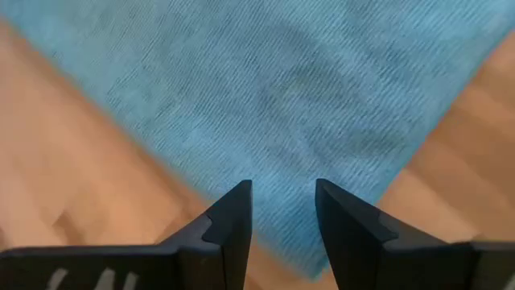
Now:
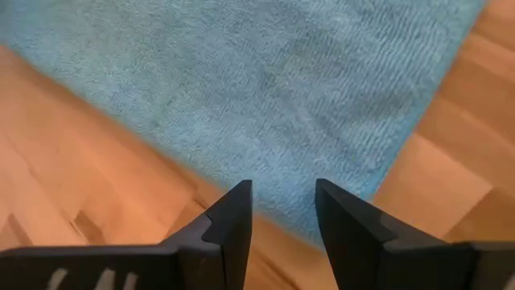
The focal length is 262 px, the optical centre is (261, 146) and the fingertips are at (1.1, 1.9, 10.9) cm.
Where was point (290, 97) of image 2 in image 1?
[287, 120]
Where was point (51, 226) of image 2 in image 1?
[31, 227]
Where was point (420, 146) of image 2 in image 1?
[408, 185]
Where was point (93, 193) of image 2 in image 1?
[79, 195]
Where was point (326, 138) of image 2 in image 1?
[318, 165]
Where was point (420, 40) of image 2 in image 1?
[421, 87]
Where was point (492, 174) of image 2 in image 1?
[479, 220]
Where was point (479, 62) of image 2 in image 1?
[474, 113]
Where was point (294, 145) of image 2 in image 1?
[287, 169]
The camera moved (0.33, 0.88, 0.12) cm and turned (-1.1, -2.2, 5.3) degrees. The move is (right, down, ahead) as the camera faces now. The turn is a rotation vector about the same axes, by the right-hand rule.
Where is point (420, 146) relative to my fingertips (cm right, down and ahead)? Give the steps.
Match in image 1: (408, 185)
Lens distortion: small
With the camera's turn undone = (408, 185) rotated by (1.1, 2.2, -5.3) degrees = (424, 166)
Parallax in y = 166 - 146 = 20 px
Pixels from centre = 166 - 146 = 20 px
Depth = (focal length * move down - pixels from centre * move ahead) / parallax = (262 * 0.88 - 20 * 0.12) / 20 = (230.56 - 2.4) / 20 = 228.16 / 20 = 11.4 cm
Right of the camera = (x - centre x) * depth / focal length = (420 - 261) * 11.4 / 262 = 6.9 cm
Down from the camera = (y - centre y) * depth / focal length = (146 - 146) * 11.4 / 262 = 0.0 cm
Offset = (right, down, depth) - fingertips = (6.9, 0.0, 11.4) - (1.1, 1.9, 10.9) = (5.8, -1.9, 0.5) cm
Would the fingertips close on that exact spot? no
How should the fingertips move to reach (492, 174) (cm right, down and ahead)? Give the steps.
Match in image 1: (479, 220)
Lens distortion: small
With the camera's turn undone = (479, 220) rotated by (1.1, 2.2, -5.3) degrees = (501, 196)
Parallax in y = 196 - 174 = 22 px
Pixels from centre = 196 - 146 = 50 px
Depth = (focal length * move down - pixels from centre * move ahead) / parallax = (262 * 0.88 - 50 * 0.12) / 22 = (230.56 - 6) / 22 = 224.56 / 22 = 10.2 cm
Right of the camera = (x - centre x) * depth / focal length = (492 - 261) * 10.2 / 262 = 9.0 cm
Down from the camera = (y - centre y) * depth / focal length = (174 - 146) * 10.2 / 262 = 1.1 cm
Offset = (right, down, depth) - fingertips = (9.0, 1.1, 10.2) - (1.1, 1.9, 10.9) = (7.9, -0.8, -0.7) cm
Would the fingertips close on that exact spot? no
